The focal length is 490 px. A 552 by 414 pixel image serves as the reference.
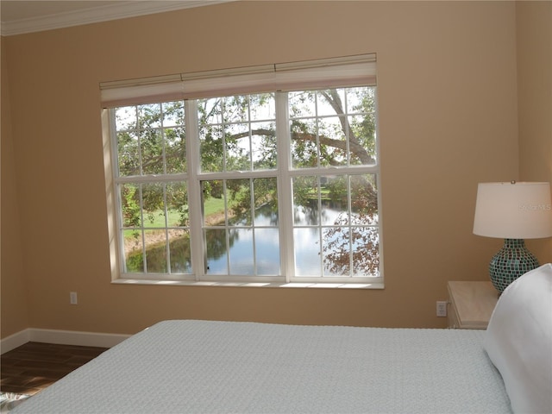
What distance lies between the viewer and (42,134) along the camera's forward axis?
4.37m

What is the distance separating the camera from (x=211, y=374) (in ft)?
5.60

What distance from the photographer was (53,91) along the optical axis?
4305mm

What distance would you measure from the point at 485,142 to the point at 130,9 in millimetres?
2955

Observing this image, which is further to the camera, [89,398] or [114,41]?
[114,41]

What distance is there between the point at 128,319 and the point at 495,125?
3.31 metres

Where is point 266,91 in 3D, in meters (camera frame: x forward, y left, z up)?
(3.76, 0.08, 0.89)

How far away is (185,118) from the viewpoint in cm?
404

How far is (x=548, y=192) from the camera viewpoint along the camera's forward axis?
243cm

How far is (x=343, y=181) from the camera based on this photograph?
3783 millimetres

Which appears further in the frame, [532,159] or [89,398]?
[532,159]

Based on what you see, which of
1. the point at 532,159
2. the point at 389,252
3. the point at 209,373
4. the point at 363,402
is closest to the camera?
the point at 363,402

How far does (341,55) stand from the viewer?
3.59 meters

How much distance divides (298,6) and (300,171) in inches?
48.6

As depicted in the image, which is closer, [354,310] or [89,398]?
[89,398]

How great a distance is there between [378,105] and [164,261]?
223cm

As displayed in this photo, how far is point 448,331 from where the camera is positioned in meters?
2.07

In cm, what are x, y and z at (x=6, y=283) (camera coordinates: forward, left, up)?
(435, 242, -68)

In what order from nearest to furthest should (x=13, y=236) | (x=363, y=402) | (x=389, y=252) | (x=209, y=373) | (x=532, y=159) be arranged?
(x=363, y=402) → (x=209, y=373) → (x=532, y=159) → (x=389, y=252) → (x=13, y=236)

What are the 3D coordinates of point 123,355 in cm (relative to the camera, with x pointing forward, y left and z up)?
(195, 61, -60)

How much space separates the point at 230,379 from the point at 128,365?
0.44m

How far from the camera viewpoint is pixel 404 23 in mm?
3445

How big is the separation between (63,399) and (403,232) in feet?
8.51
